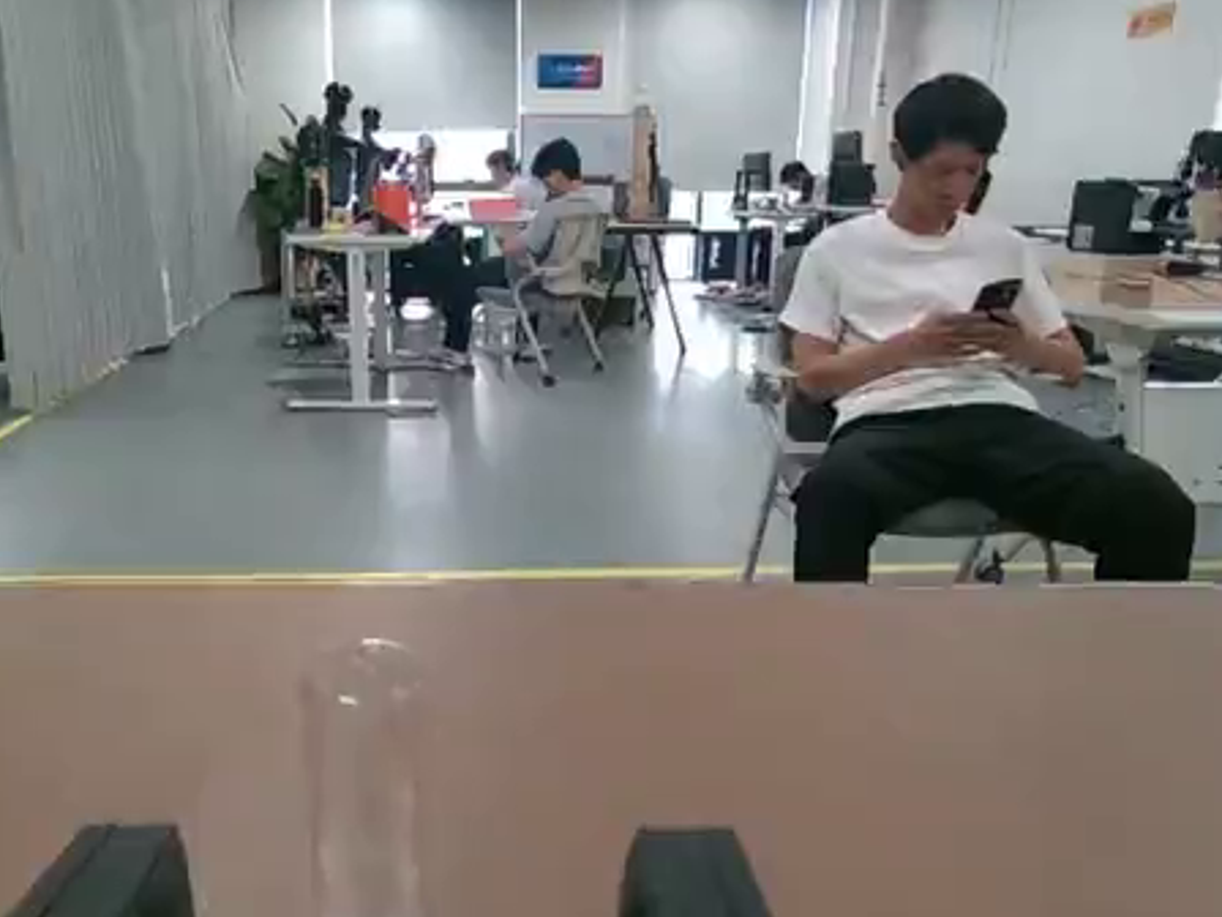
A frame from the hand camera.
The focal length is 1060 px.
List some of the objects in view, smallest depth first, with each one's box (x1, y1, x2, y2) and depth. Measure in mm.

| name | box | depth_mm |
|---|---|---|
| gray chair | [742, 333, 1064, 584] | 2213 |
| white desk | [281, 229, 439, 415] | 5015 |
| gray chair | [480, 213, 608, 388] | 5052 |
| black computer monitor | [826, 158, 878, 207] | 6082 |
| white desk | [728, 205, 881, 297] | 6193 |
| black computer monitor | [734, 153, 775, 207] | 6194 |
| green potted plant | [248, 134, 306, 292] | 6693 |

